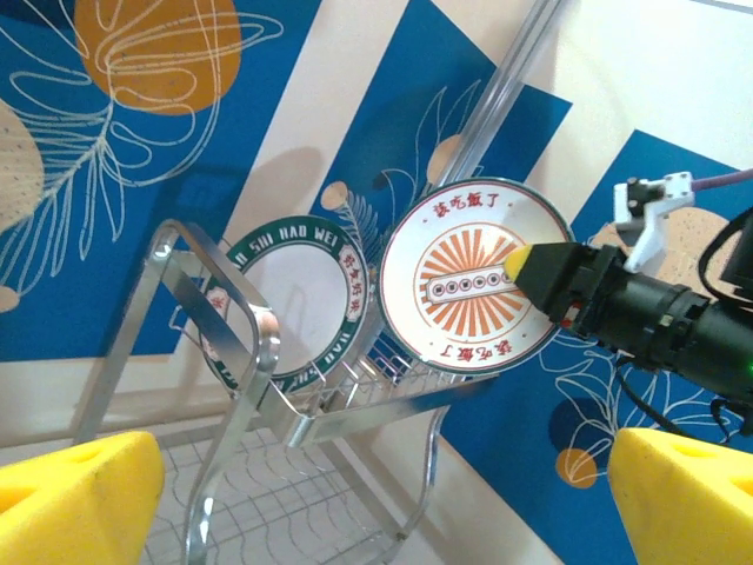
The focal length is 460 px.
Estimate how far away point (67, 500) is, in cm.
6.8
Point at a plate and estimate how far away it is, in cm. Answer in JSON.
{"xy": [451, 305], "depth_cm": 41.9}
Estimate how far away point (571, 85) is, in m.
0.766
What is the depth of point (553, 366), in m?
0.752
